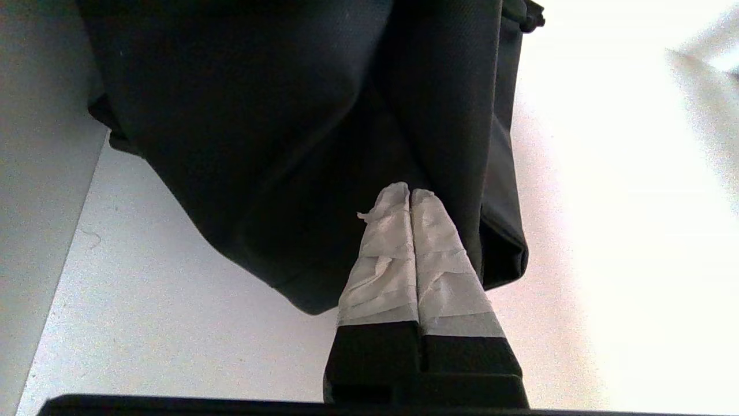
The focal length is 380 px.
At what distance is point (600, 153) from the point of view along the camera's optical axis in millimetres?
354

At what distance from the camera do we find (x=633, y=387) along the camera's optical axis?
0.263 metres

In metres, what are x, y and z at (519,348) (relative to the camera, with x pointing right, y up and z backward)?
(0.097, -0.087, -0.242)

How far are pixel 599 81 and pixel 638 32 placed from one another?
144 mm

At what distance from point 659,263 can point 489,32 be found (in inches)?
12.07

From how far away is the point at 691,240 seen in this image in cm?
35.1

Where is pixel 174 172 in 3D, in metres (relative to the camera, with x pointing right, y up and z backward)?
(-0.071, 0.015, -0.134)

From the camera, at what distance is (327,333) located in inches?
8.01

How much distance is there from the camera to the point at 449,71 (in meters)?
0.127

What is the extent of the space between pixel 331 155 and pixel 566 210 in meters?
0.243

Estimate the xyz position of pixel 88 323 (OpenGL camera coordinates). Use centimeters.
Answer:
(-12.8, -5.0, -16.7)

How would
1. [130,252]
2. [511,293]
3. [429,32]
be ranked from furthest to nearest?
[511,293]
[130,252]
[429,32]

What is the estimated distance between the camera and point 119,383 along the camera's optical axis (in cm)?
16.3

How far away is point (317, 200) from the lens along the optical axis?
14.3 centimetres

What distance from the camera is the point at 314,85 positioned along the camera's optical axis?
0.387ft

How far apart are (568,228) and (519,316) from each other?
0.096m

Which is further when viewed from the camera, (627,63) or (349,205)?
(627,63)

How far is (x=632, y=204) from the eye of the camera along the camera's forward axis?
34.1 cm

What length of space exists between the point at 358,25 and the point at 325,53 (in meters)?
0.015

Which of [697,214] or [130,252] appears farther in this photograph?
[697,214]

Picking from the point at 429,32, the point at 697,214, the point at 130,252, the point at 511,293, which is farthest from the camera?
the point at 697,214

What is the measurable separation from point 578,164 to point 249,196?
30.8cm

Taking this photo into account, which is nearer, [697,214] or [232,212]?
[232,212]
